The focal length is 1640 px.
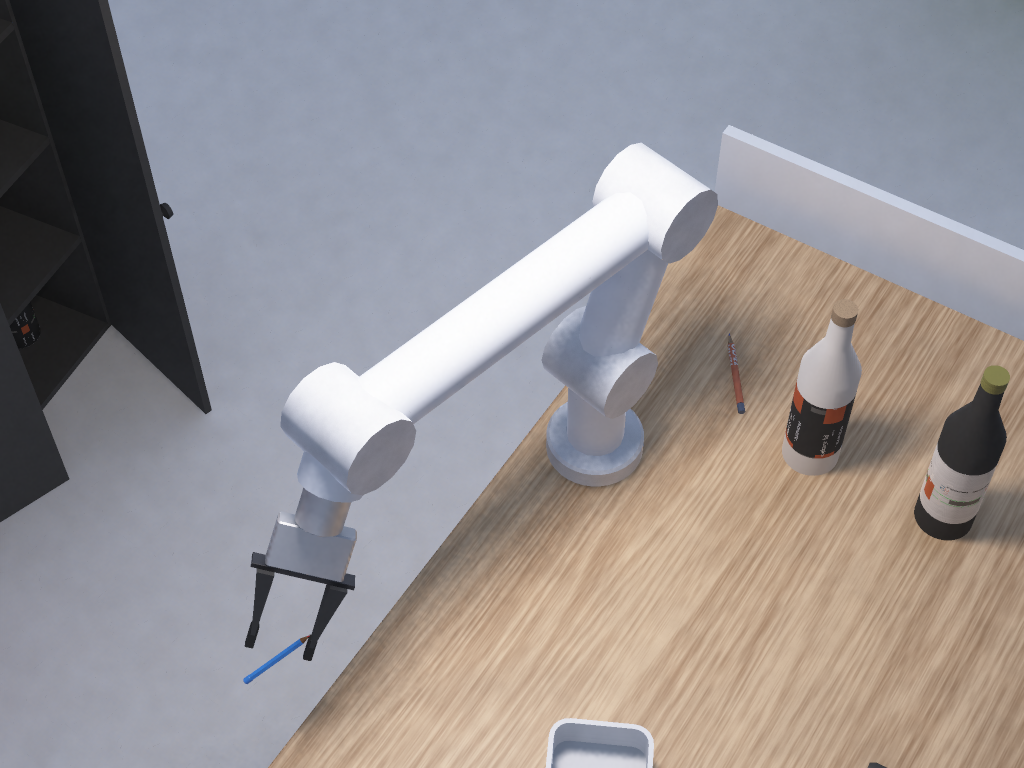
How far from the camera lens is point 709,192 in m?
1.869

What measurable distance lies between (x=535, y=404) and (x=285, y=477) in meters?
0.477

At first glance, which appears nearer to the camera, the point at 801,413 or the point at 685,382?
the point at 801,413

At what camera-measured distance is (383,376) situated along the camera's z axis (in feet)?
5.727

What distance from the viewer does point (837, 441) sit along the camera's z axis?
2.125 meters

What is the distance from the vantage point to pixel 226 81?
3.554m

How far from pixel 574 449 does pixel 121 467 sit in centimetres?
111.0

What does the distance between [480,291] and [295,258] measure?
4.898 ft

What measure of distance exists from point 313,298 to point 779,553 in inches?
53.42

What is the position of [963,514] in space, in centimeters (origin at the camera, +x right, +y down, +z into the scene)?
(57.0, 16.5, 206.5)

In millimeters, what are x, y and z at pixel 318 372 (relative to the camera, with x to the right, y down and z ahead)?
(-206, -12, 1740)

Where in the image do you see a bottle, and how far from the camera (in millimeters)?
(964, 461), 1977 millimeters

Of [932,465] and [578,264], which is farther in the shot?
[932,465]

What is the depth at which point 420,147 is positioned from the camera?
3429 millimetres

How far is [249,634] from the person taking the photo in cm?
185.1

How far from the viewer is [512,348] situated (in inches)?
71.49

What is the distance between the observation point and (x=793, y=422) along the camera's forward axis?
2.121m

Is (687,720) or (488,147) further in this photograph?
(488,147)
